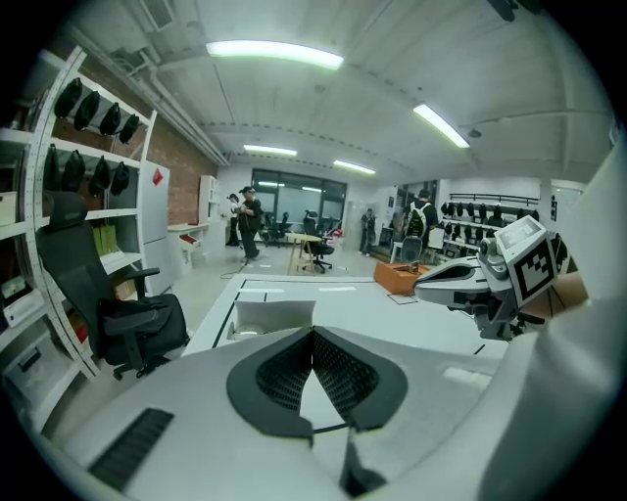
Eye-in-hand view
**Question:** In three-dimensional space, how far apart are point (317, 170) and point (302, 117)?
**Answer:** 8.3 feet.

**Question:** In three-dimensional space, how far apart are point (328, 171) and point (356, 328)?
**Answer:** 17.7 feet.

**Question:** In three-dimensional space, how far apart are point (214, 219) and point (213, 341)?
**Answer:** 15.3 feet.

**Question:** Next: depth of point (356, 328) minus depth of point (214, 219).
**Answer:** -11.6 feet.

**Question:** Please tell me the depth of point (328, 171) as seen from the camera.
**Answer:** 15.7 feet.

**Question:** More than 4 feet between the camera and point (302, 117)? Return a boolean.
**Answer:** True

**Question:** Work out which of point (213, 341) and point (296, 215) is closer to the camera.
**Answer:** Point (213, 341).

